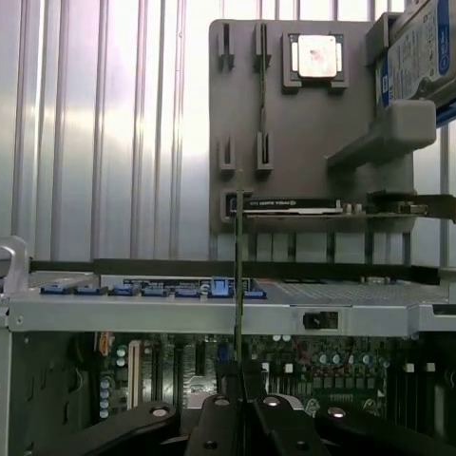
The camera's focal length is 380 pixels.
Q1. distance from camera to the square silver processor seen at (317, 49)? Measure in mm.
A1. The depth is 364 millimeters.

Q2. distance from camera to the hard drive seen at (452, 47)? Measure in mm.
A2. The depth is 257 millimeters.

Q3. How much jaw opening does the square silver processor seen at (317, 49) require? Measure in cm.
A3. Roughly 3.8 centimeters.

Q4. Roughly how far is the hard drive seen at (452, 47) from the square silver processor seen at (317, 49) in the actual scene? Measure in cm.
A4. Just about 13.5 centimeters.

